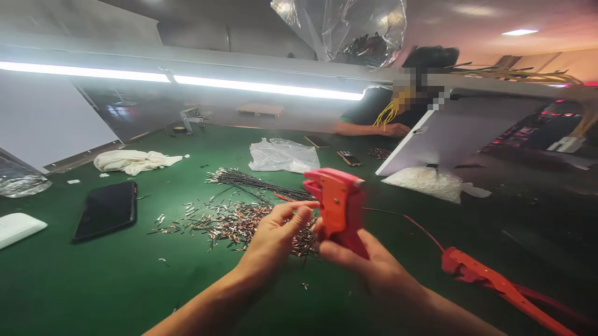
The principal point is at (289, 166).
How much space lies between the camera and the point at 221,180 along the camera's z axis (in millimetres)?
428

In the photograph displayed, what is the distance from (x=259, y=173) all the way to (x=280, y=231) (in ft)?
1.09

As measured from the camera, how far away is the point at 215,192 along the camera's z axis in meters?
0.39

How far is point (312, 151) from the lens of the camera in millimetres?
633

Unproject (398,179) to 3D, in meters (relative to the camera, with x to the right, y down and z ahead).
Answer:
(0.345, 0.054, 0.466)

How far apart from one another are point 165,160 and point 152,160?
0.110ft

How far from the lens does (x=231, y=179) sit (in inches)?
17.09

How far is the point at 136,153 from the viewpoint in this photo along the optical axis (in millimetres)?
440

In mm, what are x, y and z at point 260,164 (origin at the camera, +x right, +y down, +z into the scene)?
(-91, -9, 483)

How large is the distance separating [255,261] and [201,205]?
0.27m

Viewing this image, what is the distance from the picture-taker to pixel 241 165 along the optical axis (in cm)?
51.3

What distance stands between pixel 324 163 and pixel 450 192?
373 mm

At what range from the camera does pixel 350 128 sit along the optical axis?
2.659 ft

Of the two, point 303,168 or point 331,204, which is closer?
point 331,204

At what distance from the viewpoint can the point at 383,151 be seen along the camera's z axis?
2.343 ft

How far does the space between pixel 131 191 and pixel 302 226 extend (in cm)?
42.7

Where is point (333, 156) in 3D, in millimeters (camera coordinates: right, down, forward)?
(197, -62, 647)

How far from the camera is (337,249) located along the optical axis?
13.8 centimetres

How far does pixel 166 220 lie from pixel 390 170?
65.4cm
